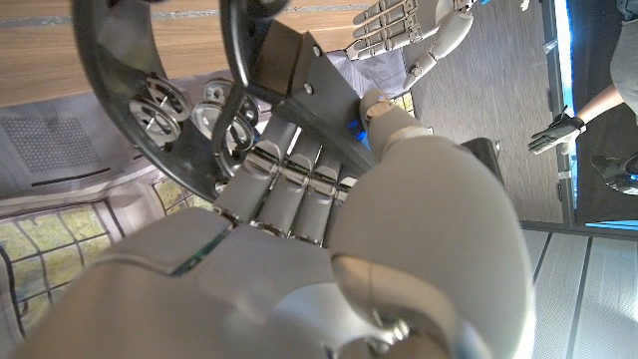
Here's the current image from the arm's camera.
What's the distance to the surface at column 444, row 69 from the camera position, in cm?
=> 231.0 centimetres.
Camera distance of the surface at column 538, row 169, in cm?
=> 228.8 centimetres.
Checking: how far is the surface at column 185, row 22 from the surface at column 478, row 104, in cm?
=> 269.6 centimetres.
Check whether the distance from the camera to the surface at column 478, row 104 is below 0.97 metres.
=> No.
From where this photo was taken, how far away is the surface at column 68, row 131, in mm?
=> 490 millimetres.
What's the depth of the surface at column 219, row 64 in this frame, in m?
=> 0.622 metres.
